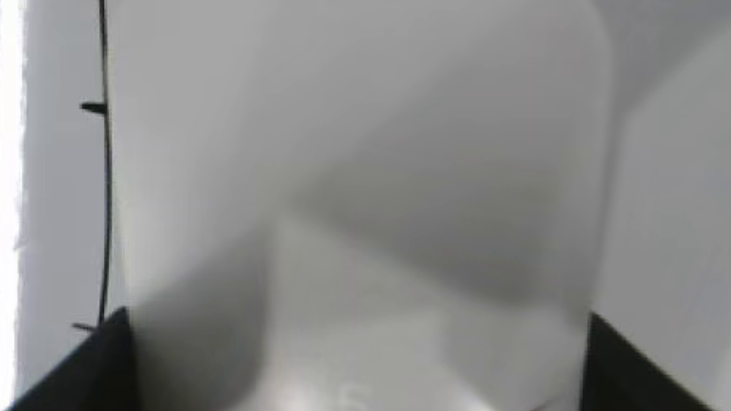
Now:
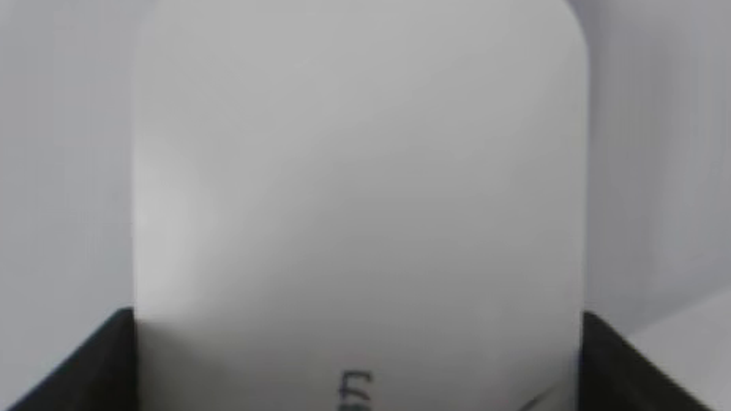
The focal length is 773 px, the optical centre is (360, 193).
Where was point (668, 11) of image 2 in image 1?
out of view
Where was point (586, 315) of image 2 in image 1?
on the gripper
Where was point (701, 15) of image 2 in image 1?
out of view
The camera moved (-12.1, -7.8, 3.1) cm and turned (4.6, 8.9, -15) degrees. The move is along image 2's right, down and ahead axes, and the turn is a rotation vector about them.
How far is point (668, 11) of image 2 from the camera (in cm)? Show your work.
In image 1: out of view, so can't triangulate
Depth by eye ≈ 12.1 cm
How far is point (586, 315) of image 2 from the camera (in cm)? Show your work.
In image 1: it moves with the camera, so can't triangulate
Depth by eye ≈ 11.1 cm
